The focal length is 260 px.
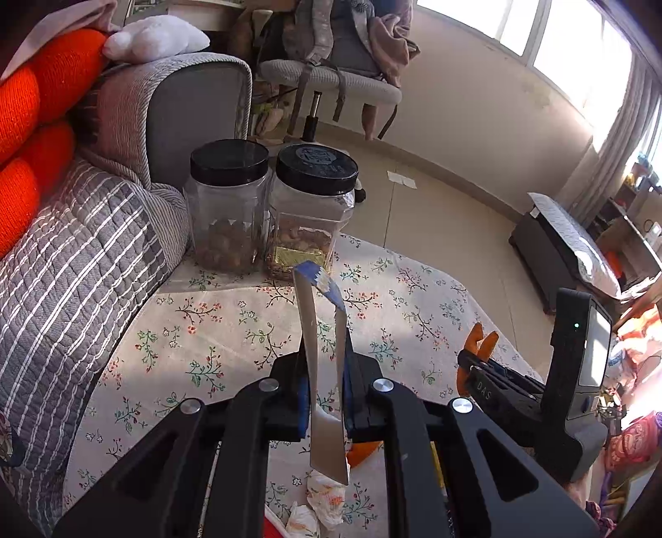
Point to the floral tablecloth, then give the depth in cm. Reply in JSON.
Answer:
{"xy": [232, 331], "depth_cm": 27.6}

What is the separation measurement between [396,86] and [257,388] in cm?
95.8

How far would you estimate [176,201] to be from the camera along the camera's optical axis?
269 millimetres

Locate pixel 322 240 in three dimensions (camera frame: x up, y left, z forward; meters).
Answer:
(0.041, 0.004, 0.308)

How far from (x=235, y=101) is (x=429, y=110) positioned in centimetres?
141.6

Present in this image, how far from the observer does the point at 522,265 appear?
109.5cm

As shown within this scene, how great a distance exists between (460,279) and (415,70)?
124.1cm

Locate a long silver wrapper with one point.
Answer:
(310, 327)

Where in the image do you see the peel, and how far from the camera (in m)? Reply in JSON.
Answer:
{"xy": [484, 342], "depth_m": 0.215}

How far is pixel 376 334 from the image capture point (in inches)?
12.57

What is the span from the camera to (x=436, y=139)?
134.9cm

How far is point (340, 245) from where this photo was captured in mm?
418

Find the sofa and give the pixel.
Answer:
(83,248)

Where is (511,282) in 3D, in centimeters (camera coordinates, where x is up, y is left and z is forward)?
(-3.8, -85.3, 95.2)

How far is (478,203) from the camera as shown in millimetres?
1445

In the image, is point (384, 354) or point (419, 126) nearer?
point (384, 354)

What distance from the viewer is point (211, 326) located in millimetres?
273

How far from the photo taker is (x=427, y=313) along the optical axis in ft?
1.184

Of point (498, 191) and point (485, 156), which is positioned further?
point (498, 191)

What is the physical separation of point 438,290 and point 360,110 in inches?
56.68

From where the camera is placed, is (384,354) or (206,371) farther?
(384,354)
